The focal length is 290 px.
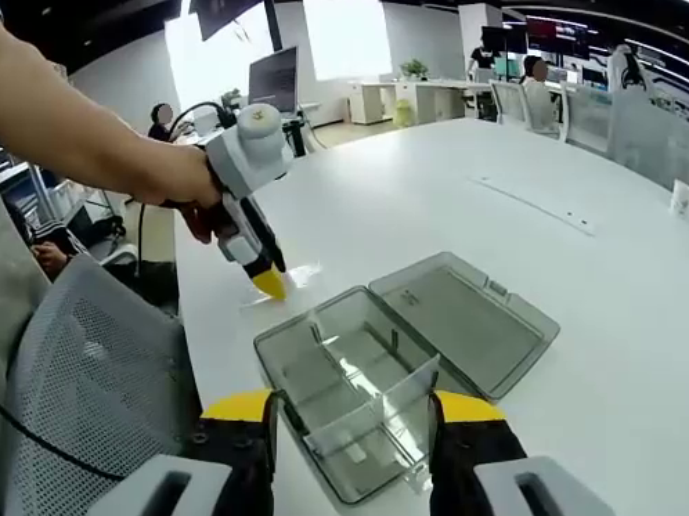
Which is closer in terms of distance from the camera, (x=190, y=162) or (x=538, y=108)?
(x=190, y=162)

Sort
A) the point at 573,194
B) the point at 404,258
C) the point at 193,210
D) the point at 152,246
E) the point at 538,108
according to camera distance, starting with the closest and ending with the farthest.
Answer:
the point at 193,210 < the point at 404,258 < the point at 573,194 < the point at 538,108 < the point at 152,246

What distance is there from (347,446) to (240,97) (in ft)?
9.97

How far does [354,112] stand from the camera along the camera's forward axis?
4.30 m

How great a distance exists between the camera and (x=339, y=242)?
0.43 metres

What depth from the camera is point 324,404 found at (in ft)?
0.75

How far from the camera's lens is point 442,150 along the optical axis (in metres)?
0.73

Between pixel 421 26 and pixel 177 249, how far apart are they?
5.70 metres

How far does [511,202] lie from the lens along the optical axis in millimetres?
458

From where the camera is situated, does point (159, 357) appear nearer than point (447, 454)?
No

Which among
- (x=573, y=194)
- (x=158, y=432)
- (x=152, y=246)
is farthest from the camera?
(x=152, y=246)

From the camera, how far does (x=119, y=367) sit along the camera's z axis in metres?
0.21

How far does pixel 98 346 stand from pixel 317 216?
1.287 feet

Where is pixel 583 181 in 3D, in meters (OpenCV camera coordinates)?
(0.568, -0.186, 0.507)

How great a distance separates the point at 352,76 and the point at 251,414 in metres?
5.07

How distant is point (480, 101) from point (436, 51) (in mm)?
2061

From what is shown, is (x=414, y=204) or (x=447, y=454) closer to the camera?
(x=447, y=454)

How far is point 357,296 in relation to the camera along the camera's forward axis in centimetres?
27.6

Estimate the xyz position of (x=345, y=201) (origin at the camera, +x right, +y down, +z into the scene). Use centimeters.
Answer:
(0.2, -10.6, 53.9)

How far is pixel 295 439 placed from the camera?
204 mm

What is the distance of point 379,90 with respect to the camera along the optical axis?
404.8 cm

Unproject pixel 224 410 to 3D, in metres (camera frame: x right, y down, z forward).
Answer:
(-0.042, 0.053, 0.086)

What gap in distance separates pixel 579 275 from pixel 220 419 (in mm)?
404
